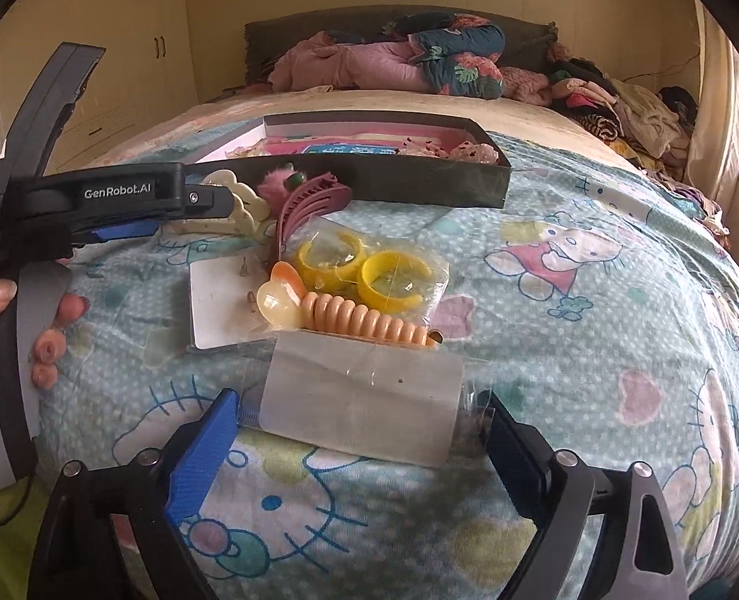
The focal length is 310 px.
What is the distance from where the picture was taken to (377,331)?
0.400 ft

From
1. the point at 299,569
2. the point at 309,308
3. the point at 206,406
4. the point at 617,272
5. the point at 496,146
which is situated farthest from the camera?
the point at 496,146

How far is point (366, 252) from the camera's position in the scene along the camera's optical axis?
0.16 metres

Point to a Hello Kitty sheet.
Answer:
(587, 333)

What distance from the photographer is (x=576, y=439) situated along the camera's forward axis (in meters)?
0.09

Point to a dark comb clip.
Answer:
(310,207)

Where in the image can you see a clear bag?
(360, 408)

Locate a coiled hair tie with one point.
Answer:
(360, 323)

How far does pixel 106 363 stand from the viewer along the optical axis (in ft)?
0.39

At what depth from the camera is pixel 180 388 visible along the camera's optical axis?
110 mm

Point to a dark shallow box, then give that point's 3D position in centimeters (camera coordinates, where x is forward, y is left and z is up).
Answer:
(426, 185), at (21.4, -4.2, 8.5)

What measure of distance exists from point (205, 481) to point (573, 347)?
15.7 centimetres

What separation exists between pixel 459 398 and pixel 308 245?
0.367ft

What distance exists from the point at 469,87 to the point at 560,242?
3.736 ft

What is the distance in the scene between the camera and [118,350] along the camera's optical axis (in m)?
0.12

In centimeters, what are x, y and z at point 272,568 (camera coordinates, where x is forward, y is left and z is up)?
(6.7, 3.0, -8.7)

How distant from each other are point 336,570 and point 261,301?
0.346ft

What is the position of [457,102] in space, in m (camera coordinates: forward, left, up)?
(0.802, -0.284, 0.625)

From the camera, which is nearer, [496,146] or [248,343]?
[248,343]

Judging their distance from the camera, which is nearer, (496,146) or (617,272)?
(617,272)

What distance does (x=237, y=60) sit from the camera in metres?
1.82

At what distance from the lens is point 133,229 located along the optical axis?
172 millimetres

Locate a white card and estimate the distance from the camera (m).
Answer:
(220, 303), 0.132 m
